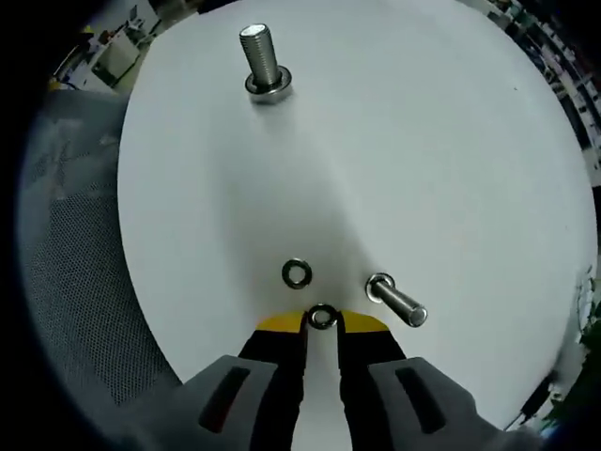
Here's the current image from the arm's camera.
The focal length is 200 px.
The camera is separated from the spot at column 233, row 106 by 0.134 meters.
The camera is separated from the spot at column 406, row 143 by 0.128 meters.
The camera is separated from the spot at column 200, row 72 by 0.141 meters.
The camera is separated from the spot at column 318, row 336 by 0.120 meters.
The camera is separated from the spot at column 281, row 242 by 0.125 meters.
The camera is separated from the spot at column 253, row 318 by 0.122 meters.
